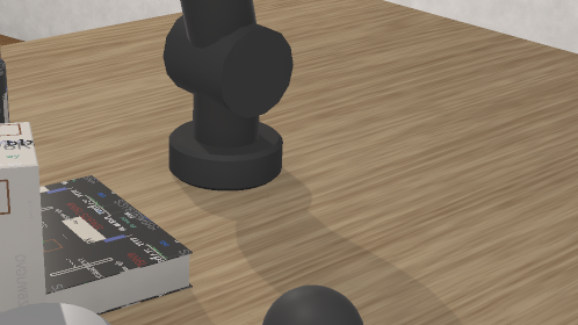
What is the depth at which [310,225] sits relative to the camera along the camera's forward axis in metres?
0.903

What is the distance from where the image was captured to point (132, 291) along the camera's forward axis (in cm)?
76.6

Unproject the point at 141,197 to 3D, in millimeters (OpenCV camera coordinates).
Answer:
(-132, 31, 940)

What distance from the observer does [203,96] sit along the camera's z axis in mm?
954

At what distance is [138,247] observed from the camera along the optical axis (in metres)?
0.787

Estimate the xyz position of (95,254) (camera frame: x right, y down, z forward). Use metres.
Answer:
(-0.142, 0.068, 0.774)

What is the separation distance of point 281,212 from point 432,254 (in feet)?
0.457

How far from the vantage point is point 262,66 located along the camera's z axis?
0.936 m

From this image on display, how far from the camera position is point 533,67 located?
1.346 meters

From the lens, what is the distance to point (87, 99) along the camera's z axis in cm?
117.3

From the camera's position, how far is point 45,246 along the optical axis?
78.2cm

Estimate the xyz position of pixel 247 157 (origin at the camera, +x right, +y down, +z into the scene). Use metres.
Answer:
(-0.037, -0.005, 0.952)

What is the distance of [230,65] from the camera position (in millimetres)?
912
